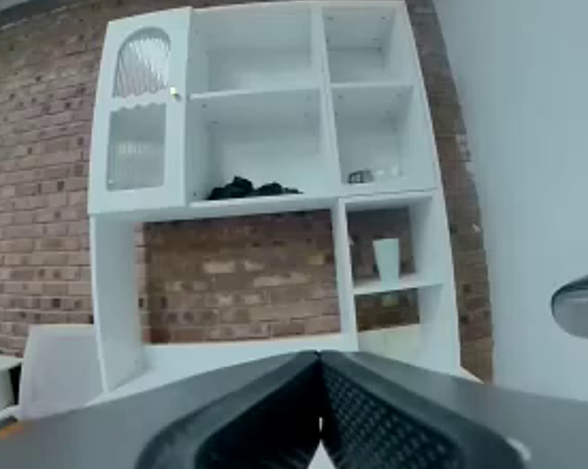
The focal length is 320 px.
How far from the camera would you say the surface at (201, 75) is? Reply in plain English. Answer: The depth of the surface at (201, 75) is 104.5cm.
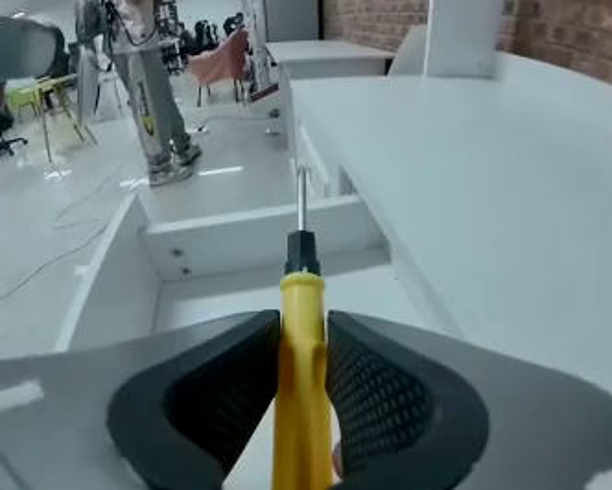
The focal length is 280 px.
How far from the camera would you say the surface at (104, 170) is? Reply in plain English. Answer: The depth of the surface at (104, 170) is 206.8cm.
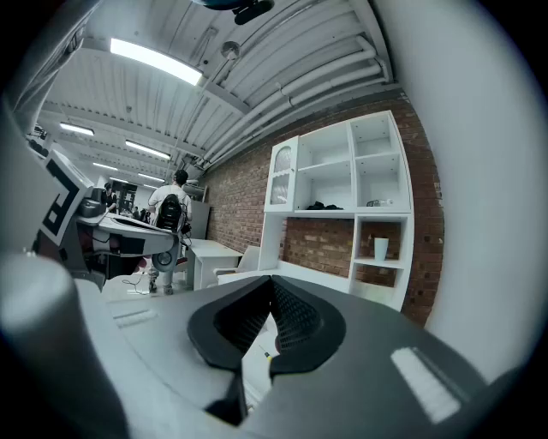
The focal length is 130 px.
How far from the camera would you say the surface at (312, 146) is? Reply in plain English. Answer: The depth of the surface at (312, 146) is 108.6cm.
